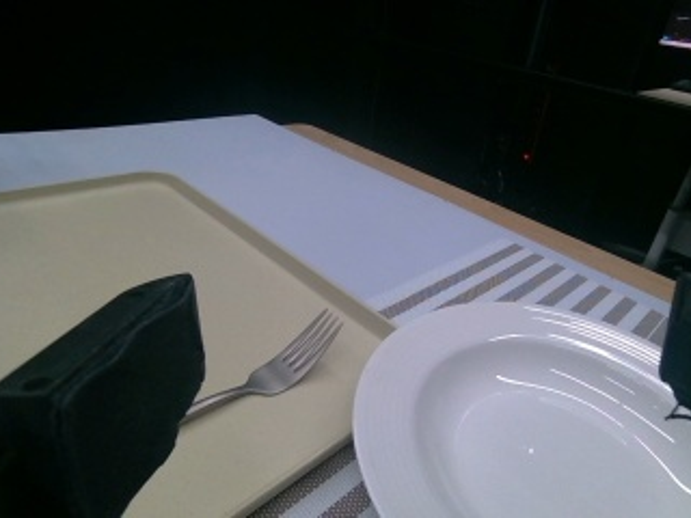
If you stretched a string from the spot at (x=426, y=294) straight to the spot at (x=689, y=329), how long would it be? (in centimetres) 29.6
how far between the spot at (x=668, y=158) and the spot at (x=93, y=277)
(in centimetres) 176.9
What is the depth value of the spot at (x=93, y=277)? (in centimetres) 34.8
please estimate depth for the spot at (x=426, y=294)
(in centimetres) 37.1
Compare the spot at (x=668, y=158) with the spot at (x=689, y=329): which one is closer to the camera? spot at (x=689, y=329)
